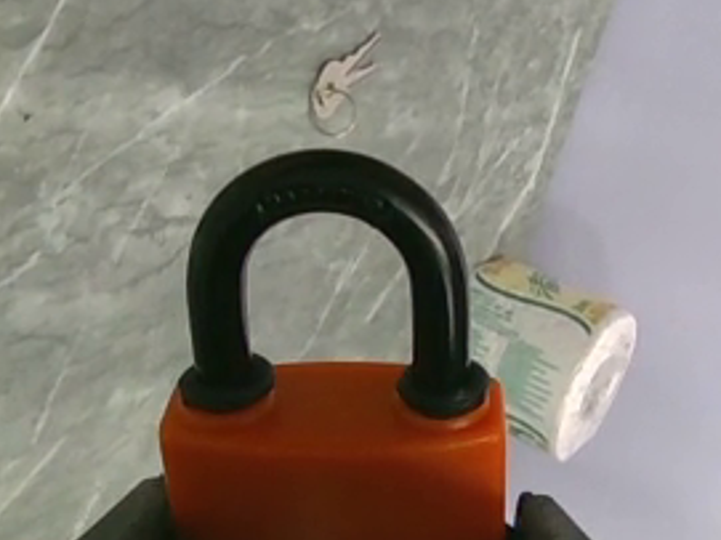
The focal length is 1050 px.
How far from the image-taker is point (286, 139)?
1.419 ft

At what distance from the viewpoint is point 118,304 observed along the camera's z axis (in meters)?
0.39

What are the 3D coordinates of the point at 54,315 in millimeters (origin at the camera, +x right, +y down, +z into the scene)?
(-104, 16, 360)

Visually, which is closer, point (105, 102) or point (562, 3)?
point (105, 102)

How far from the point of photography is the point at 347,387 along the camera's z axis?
0.412ft

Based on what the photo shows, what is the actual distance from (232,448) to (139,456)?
327 mm

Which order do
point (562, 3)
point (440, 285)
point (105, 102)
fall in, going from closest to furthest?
point (440, 285)
point (105, 102)
point (562, 3)

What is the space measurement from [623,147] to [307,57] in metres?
0.35

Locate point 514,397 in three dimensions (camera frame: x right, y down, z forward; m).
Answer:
(0.091, 0.075, 0.604)

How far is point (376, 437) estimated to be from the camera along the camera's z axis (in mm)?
119

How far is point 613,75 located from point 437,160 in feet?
0.71

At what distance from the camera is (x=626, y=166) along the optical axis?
2.323 ft

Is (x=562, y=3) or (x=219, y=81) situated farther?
(x=562, y=3)

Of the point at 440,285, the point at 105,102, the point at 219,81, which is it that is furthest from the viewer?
the point at 219,81

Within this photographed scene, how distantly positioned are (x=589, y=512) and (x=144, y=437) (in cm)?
42.4

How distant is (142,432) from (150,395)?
0.70 inches

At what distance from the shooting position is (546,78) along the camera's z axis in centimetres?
62.4

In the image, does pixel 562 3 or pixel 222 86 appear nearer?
pixel 222 86

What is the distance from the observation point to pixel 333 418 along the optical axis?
0.12 m

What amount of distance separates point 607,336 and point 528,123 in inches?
5.32

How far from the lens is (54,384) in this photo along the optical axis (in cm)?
37.3

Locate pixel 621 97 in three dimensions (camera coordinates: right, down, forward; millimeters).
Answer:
(174, -114, 705)

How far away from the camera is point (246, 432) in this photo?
120 millimetres
